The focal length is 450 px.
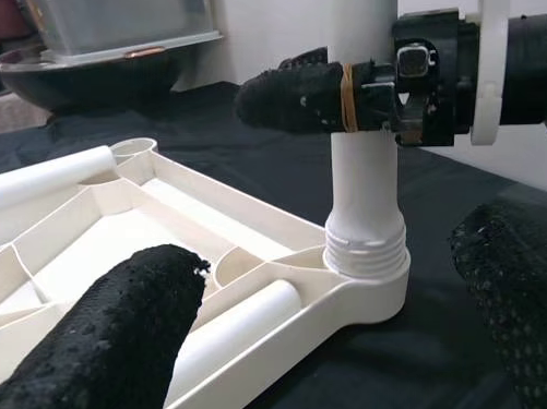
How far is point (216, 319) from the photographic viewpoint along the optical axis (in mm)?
250

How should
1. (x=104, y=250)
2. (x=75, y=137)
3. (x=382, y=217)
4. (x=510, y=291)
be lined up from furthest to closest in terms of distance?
(x=75, y=137) → (x=104, y=250) → (x=382, y=217) → (x=510, y=291)

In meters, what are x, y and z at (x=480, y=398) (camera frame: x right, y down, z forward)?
(0.103, 0.097, 0.212)

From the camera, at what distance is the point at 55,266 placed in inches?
13.92

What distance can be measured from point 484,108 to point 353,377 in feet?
0.49

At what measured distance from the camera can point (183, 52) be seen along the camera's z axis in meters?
0.79

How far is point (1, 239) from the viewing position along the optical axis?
1.293ft

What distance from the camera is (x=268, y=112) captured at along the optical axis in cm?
20.4

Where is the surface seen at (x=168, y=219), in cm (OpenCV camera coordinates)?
(-9.0, 1.4, 38.9)

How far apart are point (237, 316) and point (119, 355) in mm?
185

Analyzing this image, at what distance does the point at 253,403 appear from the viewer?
0.743 feet

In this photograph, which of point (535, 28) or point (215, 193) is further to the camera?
point (215, 193)

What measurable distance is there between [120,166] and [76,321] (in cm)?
40.4

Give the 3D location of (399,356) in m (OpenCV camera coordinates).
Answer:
(0.070, 0.085, 0.242)

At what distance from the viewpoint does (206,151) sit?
0.55 m

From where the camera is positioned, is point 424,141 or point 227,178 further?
point 227,178

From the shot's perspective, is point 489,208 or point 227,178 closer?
point 489,208

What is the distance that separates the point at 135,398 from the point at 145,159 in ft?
1.39

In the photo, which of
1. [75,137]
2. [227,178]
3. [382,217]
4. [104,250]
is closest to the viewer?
[382,217]

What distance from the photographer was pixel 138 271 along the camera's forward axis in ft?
0.27

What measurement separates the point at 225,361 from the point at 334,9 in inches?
6.88

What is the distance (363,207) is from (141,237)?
21.2 cm

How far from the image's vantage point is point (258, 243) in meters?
0.36
